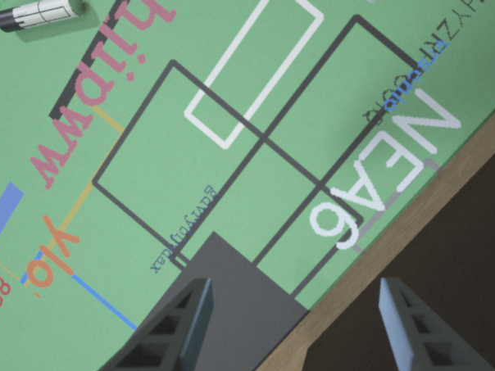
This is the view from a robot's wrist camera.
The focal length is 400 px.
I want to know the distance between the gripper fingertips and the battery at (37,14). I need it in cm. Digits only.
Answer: 19.1
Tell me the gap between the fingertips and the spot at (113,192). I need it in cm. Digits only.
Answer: 14.0
